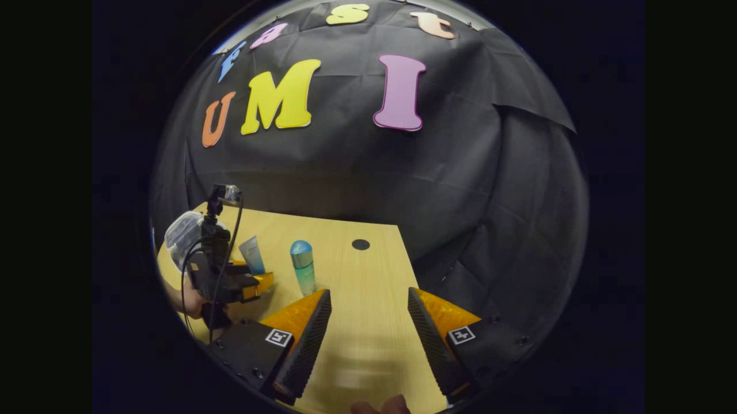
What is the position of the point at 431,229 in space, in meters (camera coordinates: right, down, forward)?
(0.292, 0.021, 0.796)

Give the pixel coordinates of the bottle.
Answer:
(302, 270)

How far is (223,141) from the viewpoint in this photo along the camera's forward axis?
58.3 centimetres

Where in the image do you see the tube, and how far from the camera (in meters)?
(252, 255), 0.346 meters

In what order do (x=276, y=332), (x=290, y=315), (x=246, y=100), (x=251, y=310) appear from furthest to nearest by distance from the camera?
1. (x=246, y=100)
2. (x=251, y=310)
3. (x=290, y=315)
4. (x=276, y=332)

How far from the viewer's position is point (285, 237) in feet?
1.987

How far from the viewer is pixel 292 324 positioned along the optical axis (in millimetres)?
89

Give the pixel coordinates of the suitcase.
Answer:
(184, 230)

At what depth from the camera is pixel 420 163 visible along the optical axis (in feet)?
2.135

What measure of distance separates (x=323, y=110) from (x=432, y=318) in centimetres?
71.4

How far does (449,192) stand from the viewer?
71.1cm

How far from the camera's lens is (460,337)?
0.064 meters

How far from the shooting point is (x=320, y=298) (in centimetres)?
13.2

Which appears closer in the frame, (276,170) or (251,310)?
(251,310)

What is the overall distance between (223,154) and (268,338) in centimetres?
90.6

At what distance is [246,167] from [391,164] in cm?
60.4

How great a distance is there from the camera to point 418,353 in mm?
272

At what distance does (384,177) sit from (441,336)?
66.2 cm

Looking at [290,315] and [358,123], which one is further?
[358,123]

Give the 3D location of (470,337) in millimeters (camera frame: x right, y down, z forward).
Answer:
(49, 60, 62)
